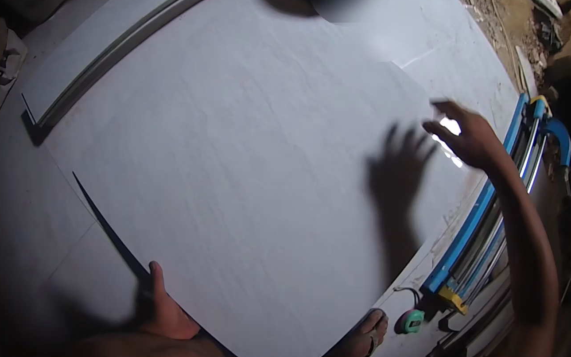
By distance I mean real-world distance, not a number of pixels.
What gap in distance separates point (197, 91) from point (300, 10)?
279mm

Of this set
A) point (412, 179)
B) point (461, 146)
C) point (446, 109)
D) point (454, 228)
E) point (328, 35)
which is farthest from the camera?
point (454, 228)

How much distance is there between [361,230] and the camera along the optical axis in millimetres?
430

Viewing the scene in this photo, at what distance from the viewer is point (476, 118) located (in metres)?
0.320

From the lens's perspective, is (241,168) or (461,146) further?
(241,168)

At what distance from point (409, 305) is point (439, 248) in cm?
17.2

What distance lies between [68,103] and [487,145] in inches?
29.80

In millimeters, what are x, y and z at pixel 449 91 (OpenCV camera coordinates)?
(451, -233, 623)

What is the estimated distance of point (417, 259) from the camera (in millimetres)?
614

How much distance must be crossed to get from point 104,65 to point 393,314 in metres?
0.922

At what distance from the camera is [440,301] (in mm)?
645

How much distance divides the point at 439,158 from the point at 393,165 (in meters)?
0.101

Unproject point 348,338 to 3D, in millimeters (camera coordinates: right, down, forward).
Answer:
(149, 368, 537)

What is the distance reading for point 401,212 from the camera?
0.433m

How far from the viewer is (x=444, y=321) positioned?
2.122 feet

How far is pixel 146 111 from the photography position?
460 millimetres

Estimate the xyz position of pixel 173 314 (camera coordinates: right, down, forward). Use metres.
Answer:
(-0.185, 0.230, 0.388)

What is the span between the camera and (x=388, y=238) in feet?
1.401

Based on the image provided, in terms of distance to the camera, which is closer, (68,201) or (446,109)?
(446,109)

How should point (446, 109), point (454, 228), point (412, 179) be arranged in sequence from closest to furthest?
point (446, 109) → point (412, 179) → point (454, 228)

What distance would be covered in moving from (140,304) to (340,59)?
0.653m

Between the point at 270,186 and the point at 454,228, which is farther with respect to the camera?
the point at 454,228

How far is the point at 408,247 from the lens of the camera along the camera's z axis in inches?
16.79
